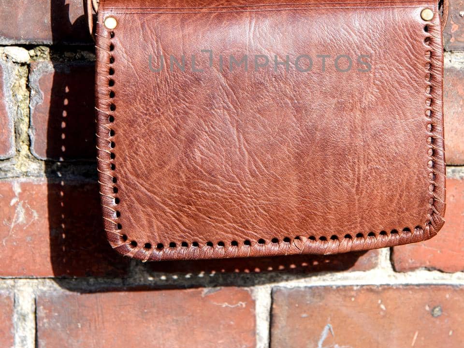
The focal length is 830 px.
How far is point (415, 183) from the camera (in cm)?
73.0
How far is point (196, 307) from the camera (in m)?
0.83
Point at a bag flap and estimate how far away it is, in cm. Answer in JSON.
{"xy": [269, 122], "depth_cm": 72.0}
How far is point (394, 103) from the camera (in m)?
0.72
